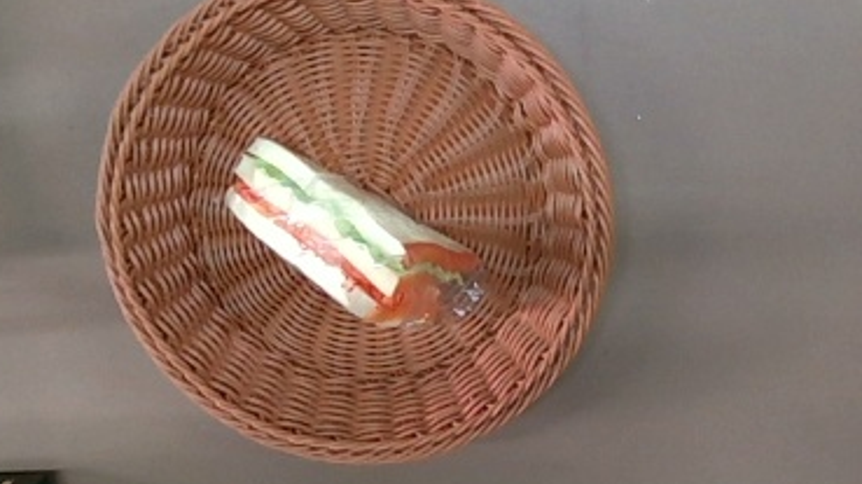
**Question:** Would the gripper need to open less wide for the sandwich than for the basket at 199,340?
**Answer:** yes

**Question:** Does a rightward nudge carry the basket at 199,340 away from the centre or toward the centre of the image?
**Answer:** toward the centre

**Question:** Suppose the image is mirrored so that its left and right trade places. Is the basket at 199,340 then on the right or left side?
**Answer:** right

